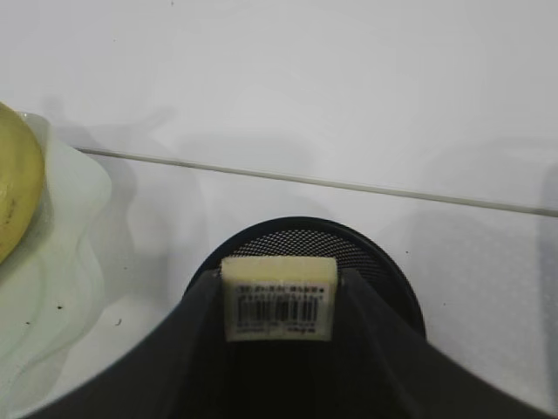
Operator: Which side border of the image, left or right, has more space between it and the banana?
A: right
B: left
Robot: A
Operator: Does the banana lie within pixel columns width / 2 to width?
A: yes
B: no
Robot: B
